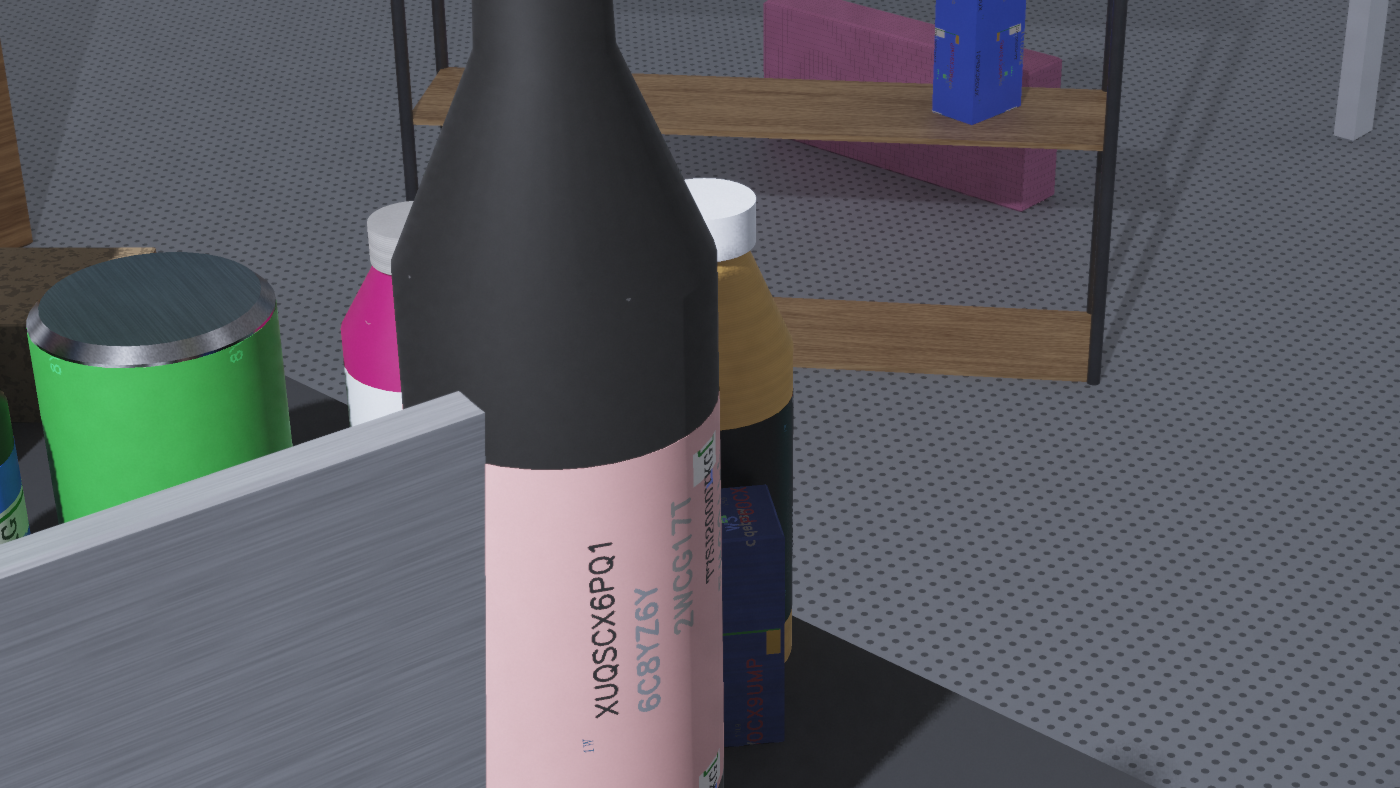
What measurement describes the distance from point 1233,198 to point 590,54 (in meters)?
2.817

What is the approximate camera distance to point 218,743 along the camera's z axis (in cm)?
40.4

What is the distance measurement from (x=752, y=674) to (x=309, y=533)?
29.9 cm

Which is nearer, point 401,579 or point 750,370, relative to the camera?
point 401,579

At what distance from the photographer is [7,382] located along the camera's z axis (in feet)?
2.832

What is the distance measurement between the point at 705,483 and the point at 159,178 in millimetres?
2905

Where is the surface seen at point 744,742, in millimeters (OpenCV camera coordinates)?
(13, 102, 687)

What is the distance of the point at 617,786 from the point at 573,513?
0.079 metres

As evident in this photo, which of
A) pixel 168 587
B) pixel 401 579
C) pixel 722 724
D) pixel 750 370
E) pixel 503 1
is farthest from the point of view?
pixel 750 370

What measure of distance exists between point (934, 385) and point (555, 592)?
2.223 m

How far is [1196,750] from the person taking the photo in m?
2.116

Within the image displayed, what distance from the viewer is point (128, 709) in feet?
1.274

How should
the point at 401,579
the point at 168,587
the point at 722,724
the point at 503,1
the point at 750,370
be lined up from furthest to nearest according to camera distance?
the point at 750,370 > the point at 722,724 > the point at 503,1 > the point at 401,579 > the point at 168,587

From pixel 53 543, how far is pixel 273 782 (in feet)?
0.236

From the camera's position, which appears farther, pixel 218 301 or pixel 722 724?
pixel 218 301

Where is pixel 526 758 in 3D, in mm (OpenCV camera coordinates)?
(-42, 88, 571)

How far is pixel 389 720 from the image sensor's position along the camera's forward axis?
42.7 cm

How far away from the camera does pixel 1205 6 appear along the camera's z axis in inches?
155.01

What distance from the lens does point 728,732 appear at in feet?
2.247

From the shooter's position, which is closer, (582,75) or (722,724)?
(582,75)

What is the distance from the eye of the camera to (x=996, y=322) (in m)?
2.877

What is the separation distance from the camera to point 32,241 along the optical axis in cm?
314.0

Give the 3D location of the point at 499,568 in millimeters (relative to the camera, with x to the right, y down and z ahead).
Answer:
(-47, 41, 547)
